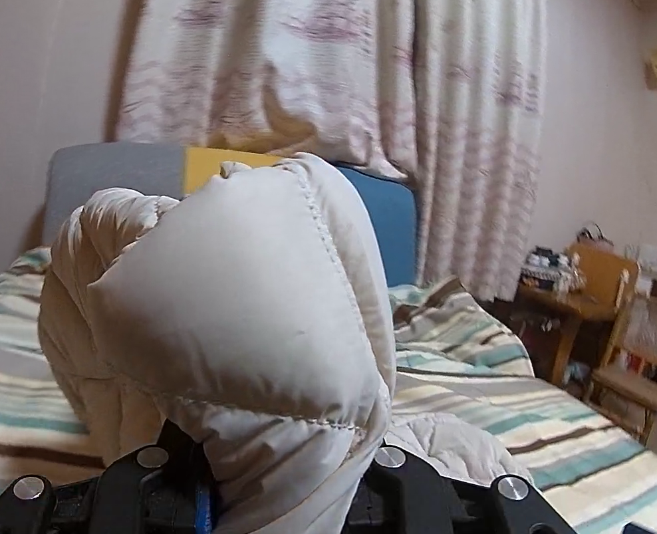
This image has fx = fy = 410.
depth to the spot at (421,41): 130.1 cm
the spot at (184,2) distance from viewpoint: 105.1 cm
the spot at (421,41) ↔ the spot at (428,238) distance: 71.5 cm
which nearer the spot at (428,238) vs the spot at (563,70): The spot at (428,238)
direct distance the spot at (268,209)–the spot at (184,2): 134.0 cm
